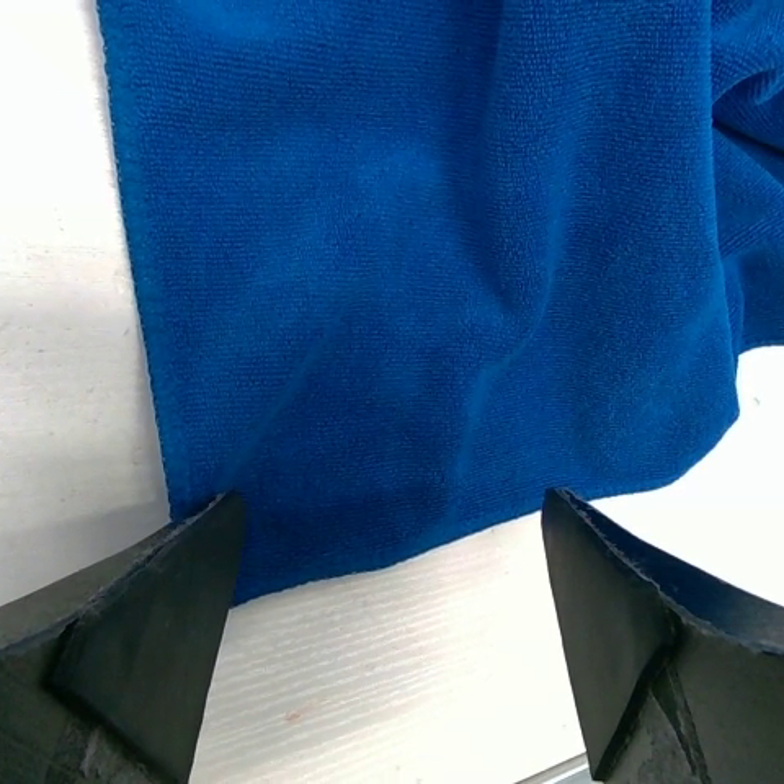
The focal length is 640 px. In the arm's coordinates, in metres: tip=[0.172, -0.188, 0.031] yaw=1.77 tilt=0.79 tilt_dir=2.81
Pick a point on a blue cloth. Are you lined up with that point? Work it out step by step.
Blue cloth: pixel (463, 249)
Where the gripper would land if lowered vertically: (361, 478)
Gap right in the image ≈ 0.026 m
Gap up in the image ≈ 0.058 m
Image right, in the arm's axes = (cos(yaw), sin(yaw)) = (cos(1.77), sin(1.77)) = (-0.198, 0.980)
Image up, in the arm's axes = (-sin(yaw), cos(yaw)) = (-0.980, -0.198)
Move = gap right × image right + gap up × image up = 0.026 × (-0.198, 0.980) + 0.058 × (-0.980, -0.198) = (-0.062, 0.014) m
Target = tip + move = (0.172, -0.188) + (-0.062, 0.014) = (0.110, -0.174) m
Length of the move = √((-0.062)² + 0.014²) = 0.064 m
Lined up (within 0.02 m)? 0.064 ≥ 0.02, so no
